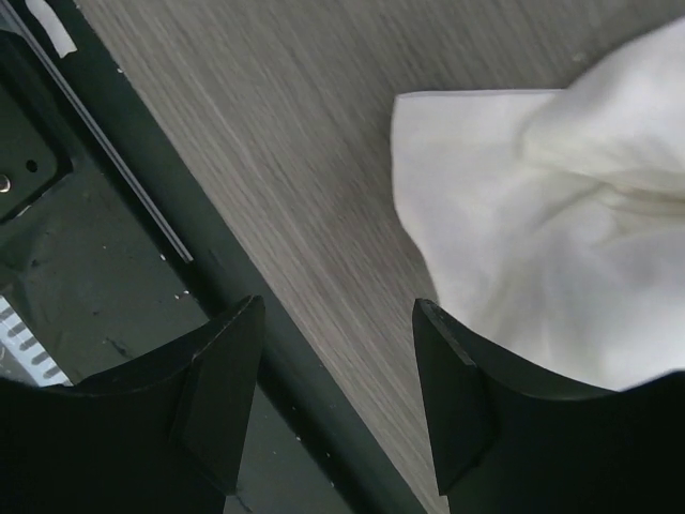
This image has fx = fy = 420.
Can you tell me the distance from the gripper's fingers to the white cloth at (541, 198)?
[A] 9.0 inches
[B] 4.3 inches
B
